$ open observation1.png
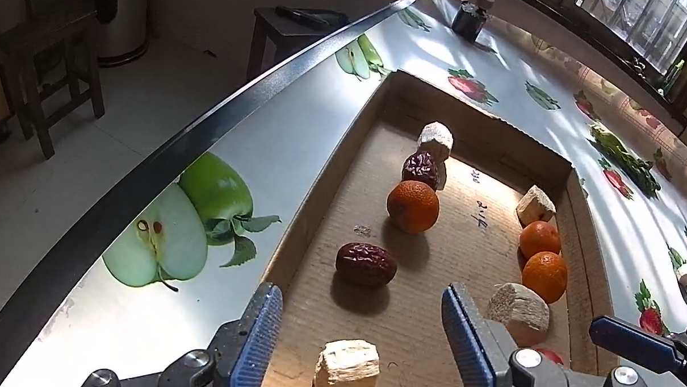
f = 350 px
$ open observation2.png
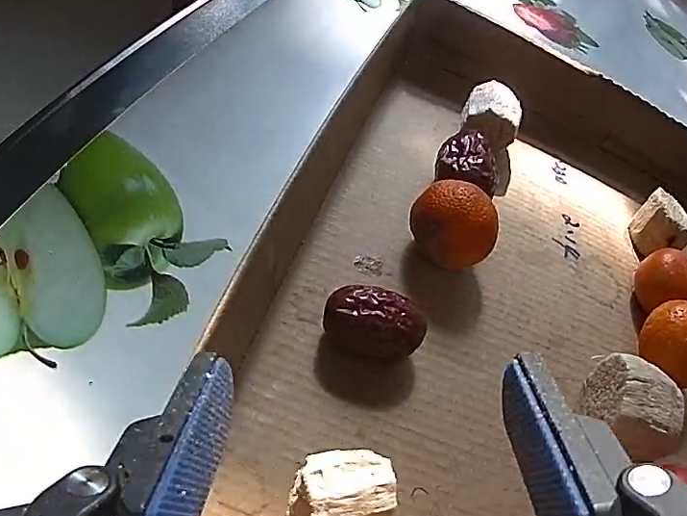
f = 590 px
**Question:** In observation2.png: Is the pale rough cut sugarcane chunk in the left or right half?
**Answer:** right

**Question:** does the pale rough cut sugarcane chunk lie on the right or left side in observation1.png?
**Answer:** right

